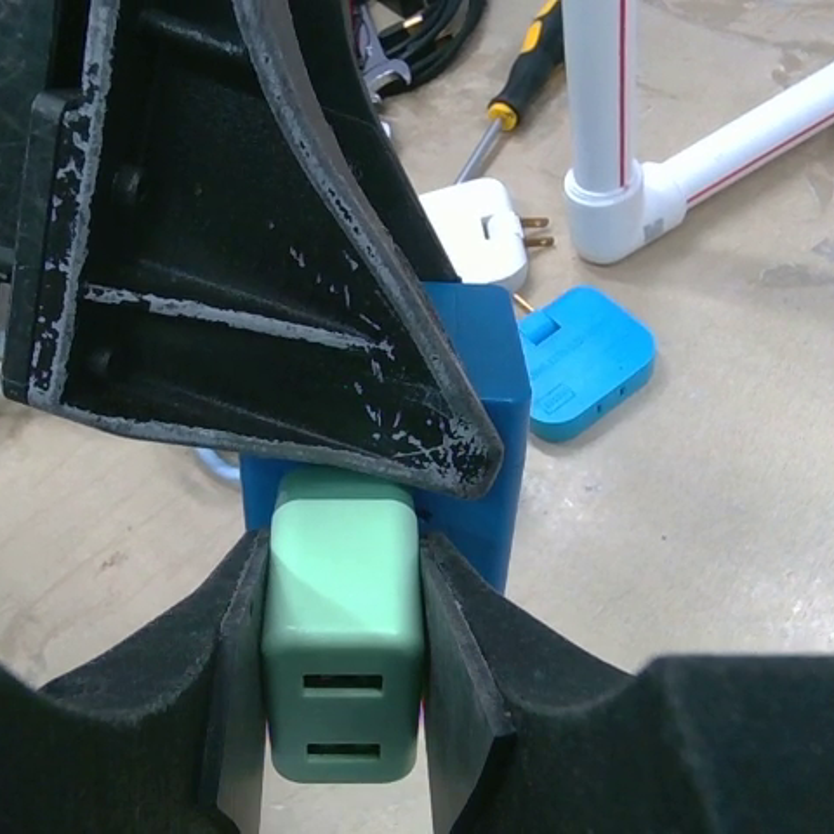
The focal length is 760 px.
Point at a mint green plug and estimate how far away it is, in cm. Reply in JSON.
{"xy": [343, 628], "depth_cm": 11.4}
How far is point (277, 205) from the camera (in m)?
0.117
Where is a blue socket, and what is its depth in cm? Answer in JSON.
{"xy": [504, 379], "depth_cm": 14.1}
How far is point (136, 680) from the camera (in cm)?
7.8
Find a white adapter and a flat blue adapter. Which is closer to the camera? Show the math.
White adapter: at (480, 235), depth ~ 37.3 cm
Flat blue adapter: at (588, 357), depth ~ 32.3 cm
Compare the depths: 32.3 < 37.3
Answer: flat blue adapter
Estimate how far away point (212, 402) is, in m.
0.133
